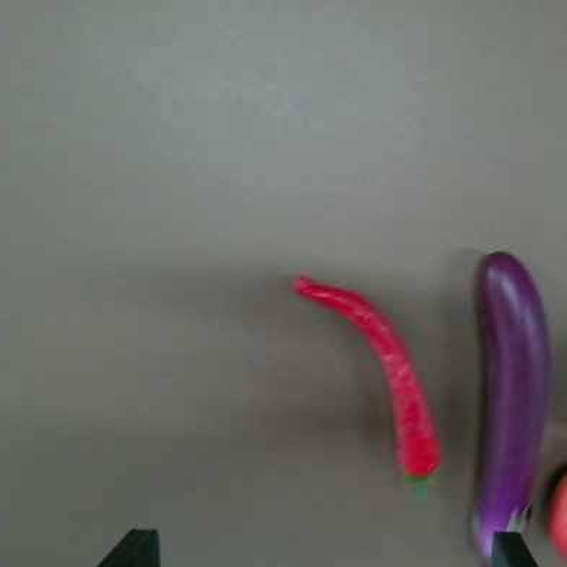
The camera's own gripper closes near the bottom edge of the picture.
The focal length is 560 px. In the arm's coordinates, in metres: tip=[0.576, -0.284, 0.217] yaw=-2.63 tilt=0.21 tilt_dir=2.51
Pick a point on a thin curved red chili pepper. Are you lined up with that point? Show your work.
Thin curved red chili pepper: pixel (418, 437)
Where the gripper would land: (316, 332)
Offset right in the picture ≈ 0.064 m
Offset up in the picture ≈ -0.068 m
Picture right, in the arm's axes = (cos(yaw), sin(yaw)) = (cos(-2.63), sin(-2.63)) = (-0.872, -0.490)
Picture up, in the arm's axes = (-sin(yaw), cos(yaw)) = (0.490, -0.872)
Move = offset right × picture right + offset up × picture up = 0.064 × (-0.872, -0.490) + (-0.068) × (0.490, -0.872) = (-0.089, 0.028) m
New position = tip + move = (0.576, -0.284) + (-0.089, 0.028) = (0.487, -0.256) m
Distance to move = √((-0.089)² + 0.028²) = 0.093 m
Lined up (within 0.02 m)? 0.093 ≥ 0.02, so no
